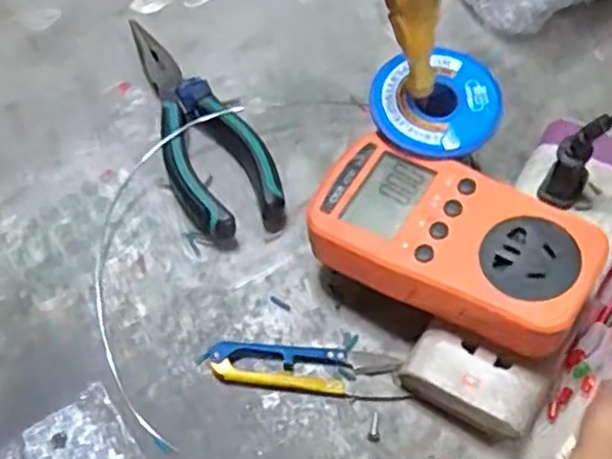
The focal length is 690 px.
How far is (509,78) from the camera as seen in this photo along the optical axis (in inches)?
17.07

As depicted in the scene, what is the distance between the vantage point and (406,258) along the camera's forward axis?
311 millimetres

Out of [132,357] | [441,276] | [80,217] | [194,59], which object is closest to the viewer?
[441,276]

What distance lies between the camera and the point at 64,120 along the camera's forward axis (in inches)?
16.15

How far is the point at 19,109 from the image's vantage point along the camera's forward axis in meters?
0.415

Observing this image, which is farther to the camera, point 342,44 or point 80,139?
point 342,44

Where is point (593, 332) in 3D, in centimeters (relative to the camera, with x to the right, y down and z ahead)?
(14.5, 5.2, 34.7)

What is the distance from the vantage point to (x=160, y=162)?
393 millimetres

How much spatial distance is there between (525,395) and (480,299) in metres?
0.052

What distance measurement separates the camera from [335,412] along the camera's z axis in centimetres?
33.3

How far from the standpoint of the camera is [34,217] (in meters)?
0.381

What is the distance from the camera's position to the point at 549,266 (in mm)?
301

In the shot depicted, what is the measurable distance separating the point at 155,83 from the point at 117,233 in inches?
3.77

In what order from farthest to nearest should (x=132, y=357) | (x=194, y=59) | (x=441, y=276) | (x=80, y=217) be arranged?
1. (x=194, y=59)
2. (x=80, y=217)
3. (x=132, y=357)
4. (x=441, y=276)

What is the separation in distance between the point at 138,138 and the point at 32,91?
0.072 m

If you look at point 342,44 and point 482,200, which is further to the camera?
point 342,44

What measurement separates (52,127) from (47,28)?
7.6 centimetres

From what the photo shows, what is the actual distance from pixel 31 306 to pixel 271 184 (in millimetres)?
142

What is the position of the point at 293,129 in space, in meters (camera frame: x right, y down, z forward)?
(-0.007, -0.057, 0.412)

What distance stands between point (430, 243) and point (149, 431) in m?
0.160

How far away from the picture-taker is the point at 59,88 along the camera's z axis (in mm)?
421

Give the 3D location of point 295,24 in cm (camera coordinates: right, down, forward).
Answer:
(-0.7, -12.6, 45.3)

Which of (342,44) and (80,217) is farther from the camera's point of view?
(342,44)
